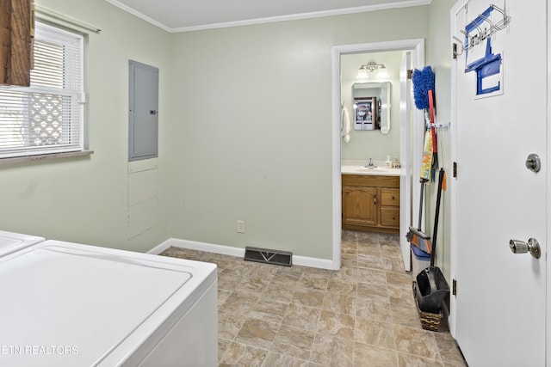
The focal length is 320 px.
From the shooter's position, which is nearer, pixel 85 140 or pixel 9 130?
pixel 9 130

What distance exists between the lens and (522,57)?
3.87 ft

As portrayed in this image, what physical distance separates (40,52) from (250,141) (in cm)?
182

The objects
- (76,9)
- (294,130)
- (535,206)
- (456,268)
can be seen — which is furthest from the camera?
(294,130)

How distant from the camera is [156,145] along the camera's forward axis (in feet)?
11.1

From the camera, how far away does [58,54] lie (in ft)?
7.68

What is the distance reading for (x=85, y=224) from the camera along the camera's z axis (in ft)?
8.47

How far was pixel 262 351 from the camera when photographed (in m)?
1.94

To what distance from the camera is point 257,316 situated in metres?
2.30

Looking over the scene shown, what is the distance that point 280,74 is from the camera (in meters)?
3.13

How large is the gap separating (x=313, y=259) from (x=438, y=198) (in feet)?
4.63

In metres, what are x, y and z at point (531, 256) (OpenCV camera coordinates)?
(0.92, 0.26, 1.14)

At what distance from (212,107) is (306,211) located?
1.49m

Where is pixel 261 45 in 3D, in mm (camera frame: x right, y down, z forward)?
(-143, -1392, 3172)

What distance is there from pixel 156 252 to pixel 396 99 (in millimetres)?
3734

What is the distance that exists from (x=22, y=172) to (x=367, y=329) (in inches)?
99.9

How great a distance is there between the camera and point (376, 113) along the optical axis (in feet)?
15.0

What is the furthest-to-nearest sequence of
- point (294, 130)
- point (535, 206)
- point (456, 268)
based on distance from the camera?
point (294, 130) → point (456, 268) → point (535, 206)

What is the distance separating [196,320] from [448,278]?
186cm

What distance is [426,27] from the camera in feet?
8.98

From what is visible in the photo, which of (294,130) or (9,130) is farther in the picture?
(294,130)

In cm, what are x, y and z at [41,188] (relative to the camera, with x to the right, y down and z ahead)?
(-164, 4, 221)

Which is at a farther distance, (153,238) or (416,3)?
(153,238)
